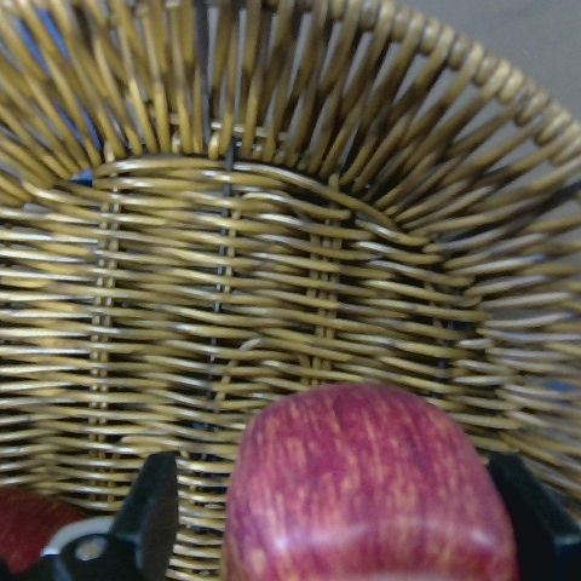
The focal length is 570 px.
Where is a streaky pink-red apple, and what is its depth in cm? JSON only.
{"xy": [361, 484], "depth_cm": 10.8}
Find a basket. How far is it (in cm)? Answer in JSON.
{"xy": [172, 214], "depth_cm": 15.7}
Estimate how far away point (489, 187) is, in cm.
13.3
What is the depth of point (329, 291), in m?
0.160
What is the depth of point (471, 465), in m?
0.118
